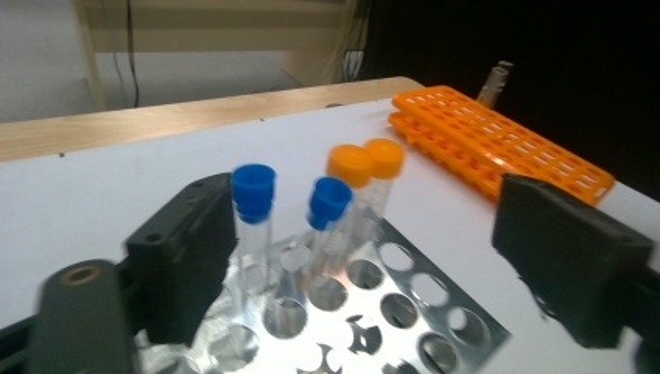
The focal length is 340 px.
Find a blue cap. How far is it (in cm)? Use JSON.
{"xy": [252, 176], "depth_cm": 11.7}
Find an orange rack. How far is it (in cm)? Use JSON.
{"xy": [473, 141], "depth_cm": 37.2}
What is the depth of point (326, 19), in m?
1.68
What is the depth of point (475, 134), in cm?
38.4
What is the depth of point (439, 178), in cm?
38.8
